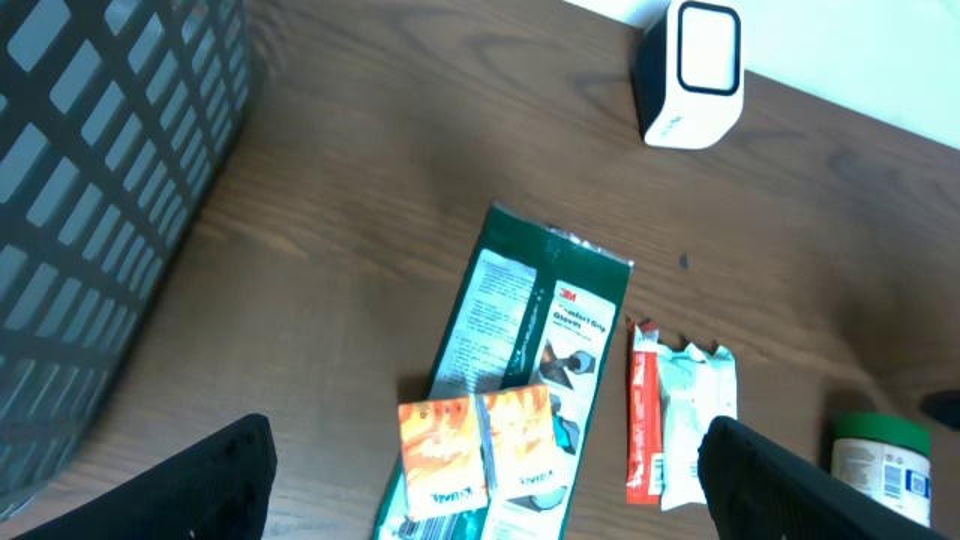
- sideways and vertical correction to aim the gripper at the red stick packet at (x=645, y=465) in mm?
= right by 132 / down by 245
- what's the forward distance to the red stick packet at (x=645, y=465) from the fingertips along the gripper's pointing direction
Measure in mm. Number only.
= 215
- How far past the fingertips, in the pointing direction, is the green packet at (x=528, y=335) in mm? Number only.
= 267
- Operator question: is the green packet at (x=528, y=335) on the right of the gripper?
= Yes
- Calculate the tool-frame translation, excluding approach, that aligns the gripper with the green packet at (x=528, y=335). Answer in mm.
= right by 37 / down by 152
